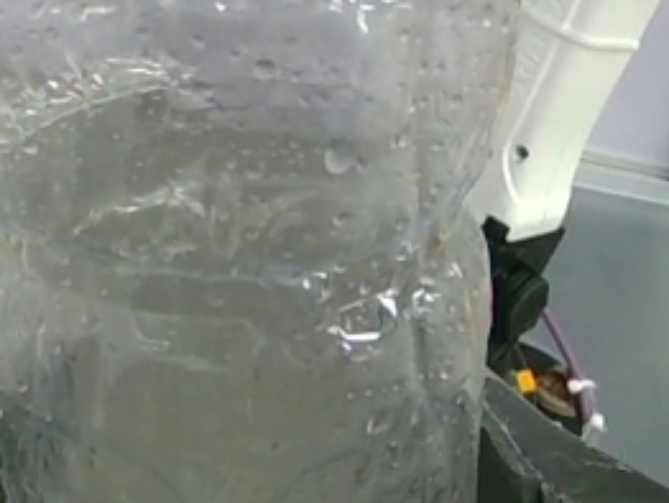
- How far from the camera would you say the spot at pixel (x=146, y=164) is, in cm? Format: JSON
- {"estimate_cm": 9.3}
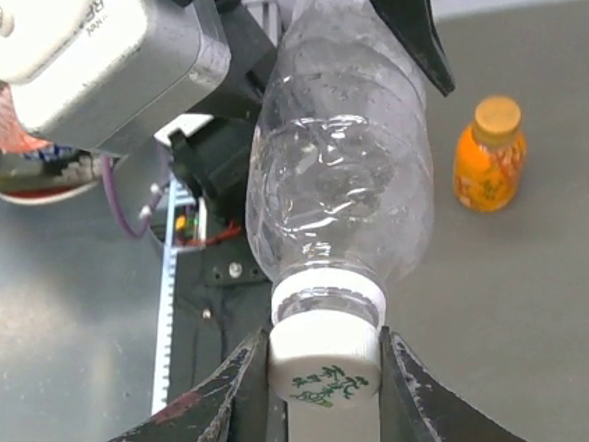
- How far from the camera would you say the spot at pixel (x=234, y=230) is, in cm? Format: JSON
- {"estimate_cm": 58.2}
